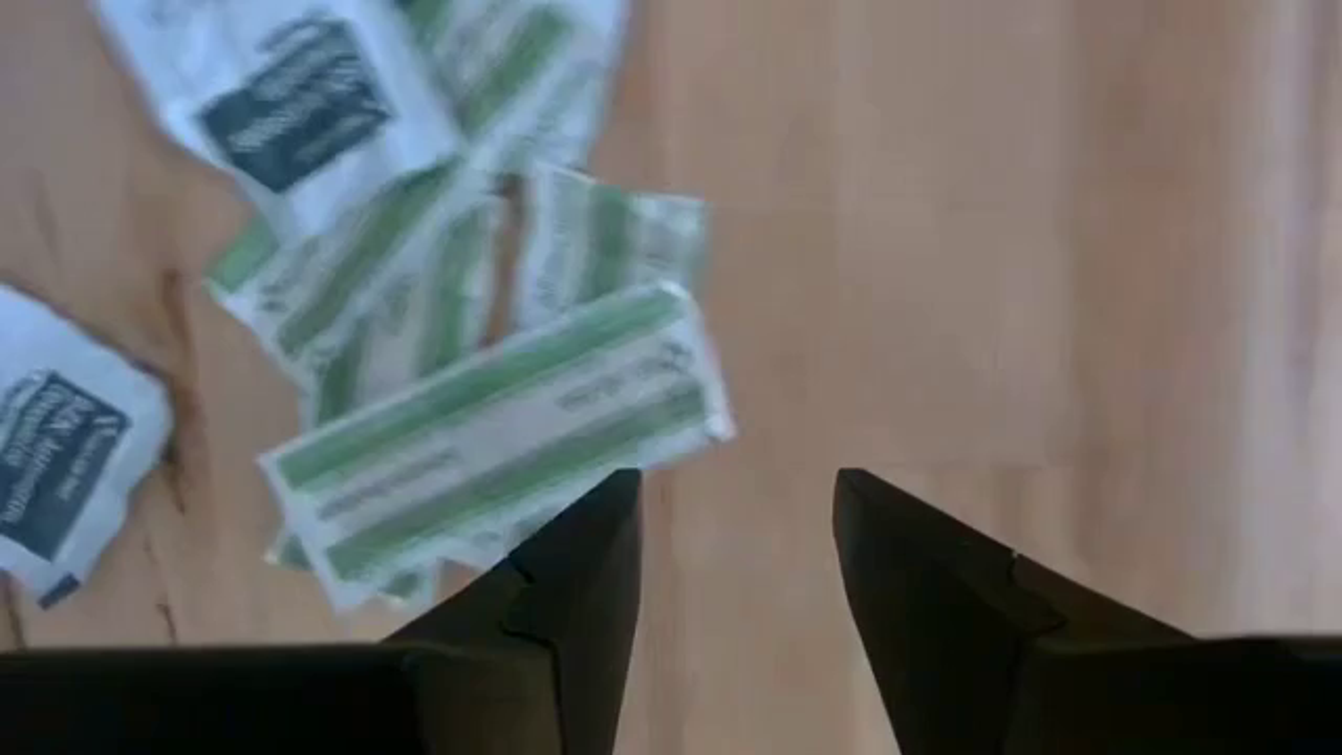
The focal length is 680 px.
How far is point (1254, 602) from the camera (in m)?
0.139
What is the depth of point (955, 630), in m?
0.069
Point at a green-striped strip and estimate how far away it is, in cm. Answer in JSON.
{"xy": [254, 248], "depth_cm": 13.3}
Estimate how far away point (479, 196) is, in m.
0.131
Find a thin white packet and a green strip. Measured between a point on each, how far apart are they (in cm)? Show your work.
Thin white packet: at (87, 416), depth ≈ 13.8 cm
Green strip: at (598, 443), depth ≈ 13.6 cm
Gap across the image ≈ 10.6 cm
Depth gap = 13.8 − 13.6 = 0.2 cm
Straight-line distance = √(gap across the image² + depth gap²) = √(10.6² + 0.2²) = 10.6 cm
